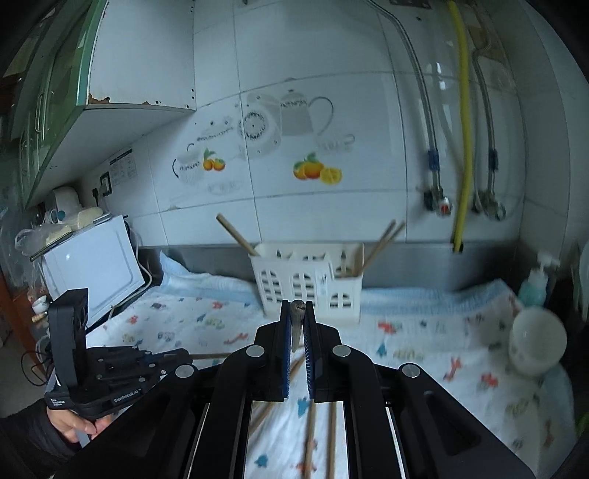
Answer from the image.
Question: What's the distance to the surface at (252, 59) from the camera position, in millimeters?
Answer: It's roughly 366 millimeters from the lens.

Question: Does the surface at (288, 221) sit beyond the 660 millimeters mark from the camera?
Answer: No.

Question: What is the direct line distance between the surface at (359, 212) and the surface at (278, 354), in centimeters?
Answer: They're about 41.8 centimeters apart.

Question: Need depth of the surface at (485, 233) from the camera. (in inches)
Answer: I'd say 14.9 inches.

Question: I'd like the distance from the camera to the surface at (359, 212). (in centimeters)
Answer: About 45.4 centimeters from the camera.

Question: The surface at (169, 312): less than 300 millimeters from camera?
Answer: No.

